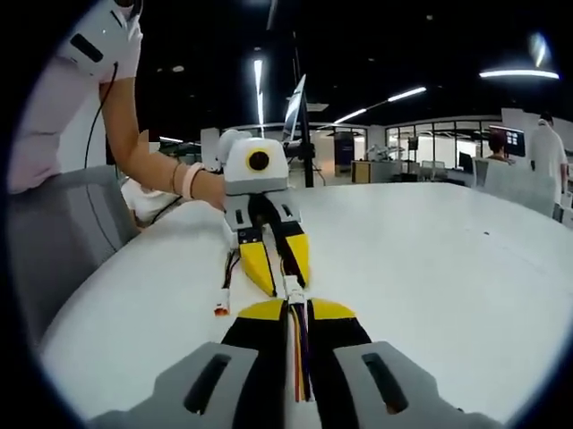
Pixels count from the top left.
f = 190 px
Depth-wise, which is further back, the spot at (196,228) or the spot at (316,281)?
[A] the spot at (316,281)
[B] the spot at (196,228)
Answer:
[B] the spot at (196,228)
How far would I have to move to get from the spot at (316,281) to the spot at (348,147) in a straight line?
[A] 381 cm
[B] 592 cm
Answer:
[B] 592 cm
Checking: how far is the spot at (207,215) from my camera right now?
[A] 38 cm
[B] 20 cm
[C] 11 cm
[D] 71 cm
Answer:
[A] 38 cm
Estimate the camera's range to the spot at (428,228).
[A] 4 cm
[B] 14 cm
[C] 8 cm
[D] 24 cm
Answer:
[D] 24 cm
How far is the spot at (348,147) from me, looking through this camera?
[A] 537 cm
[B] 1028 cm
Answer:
[A] 537 cm
